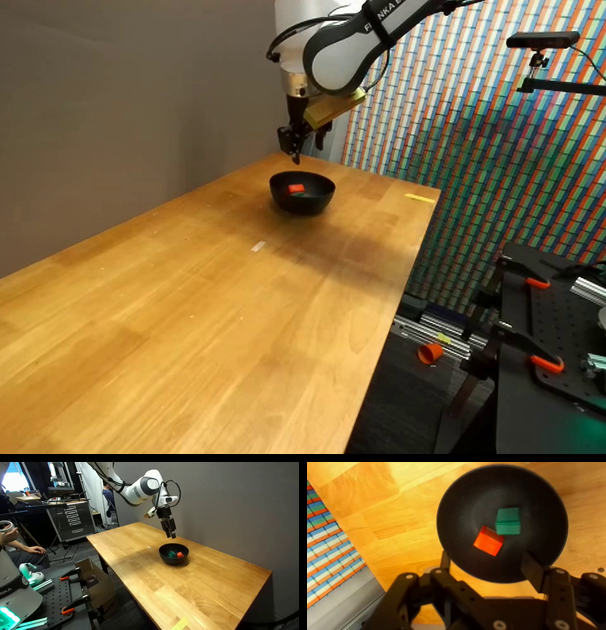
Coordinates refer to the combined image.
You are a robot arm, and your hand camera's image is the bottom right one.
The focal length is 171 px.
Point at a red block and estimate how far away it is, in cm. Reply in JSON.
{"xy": [490, 541], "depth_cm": 28.0}
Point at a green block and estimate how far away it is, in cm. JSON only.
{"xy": [508, 521], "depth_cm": 23.3}
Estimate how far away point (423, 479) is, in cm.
31.2
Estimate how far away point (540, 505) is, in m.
0.241
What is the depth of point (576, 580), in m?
0.122
